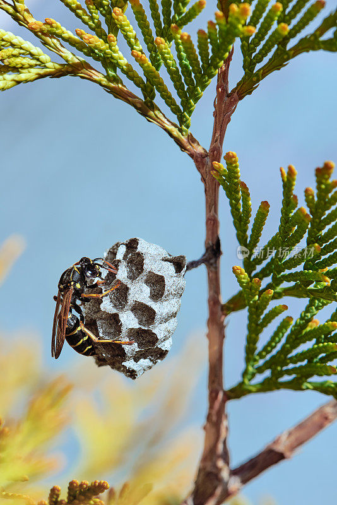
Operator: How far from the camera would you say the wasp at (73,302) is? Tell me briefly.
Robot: Its depth is about 111 mm.
